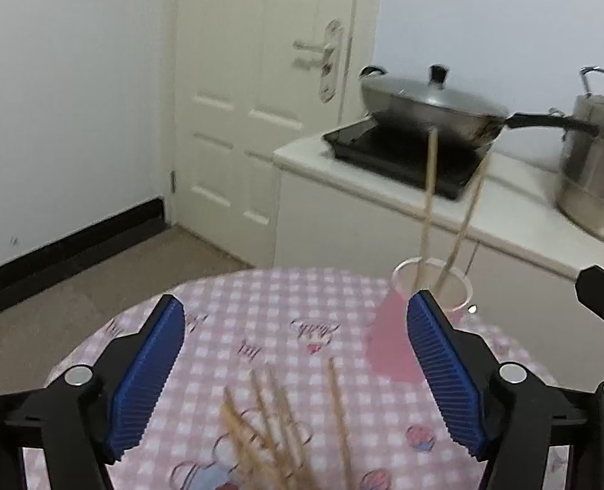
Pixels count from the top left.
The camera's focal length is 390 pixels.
Determine the additional camera distance of the pink checked cloth located at (243, 313) over the pink cup located at (389, 344). In centimetres, please. Roughly is fine. Around 8 centimeters, I think.
Point (386, 256) — depth? In centimetres, please. Roughly is fine. It's roughly 65 centimeters from the lens.
I want the one farther from the camera, point (172, 9) or point (7, 371). Point (172, 9) is farther.
point (37, 198) further than 300 centimeters from cam no
